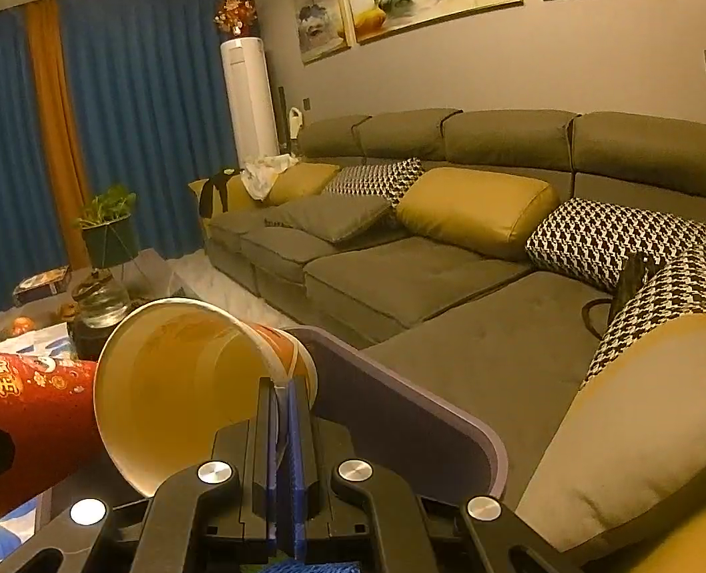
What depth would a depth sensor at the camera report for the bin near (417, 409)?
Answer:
About 0.7 ft
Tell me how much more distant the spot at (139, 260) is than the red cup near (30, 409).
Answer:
About 4.8 ft
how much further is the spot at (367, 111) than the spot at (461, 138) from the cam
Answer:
About 2.5 ft
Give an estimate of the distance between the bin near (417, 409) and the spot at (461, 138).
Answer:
About 5.6 ft
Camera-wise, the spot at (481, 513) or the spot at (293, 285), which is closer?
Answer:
The spot at (481, 513)
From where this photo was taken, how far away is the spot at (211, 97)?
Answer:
About 10.0 ft
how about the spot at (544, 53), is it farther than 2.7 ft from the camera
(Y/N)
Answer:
Y
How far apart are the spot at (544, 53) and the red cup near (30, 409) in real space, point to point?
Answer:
About 6.3 ft
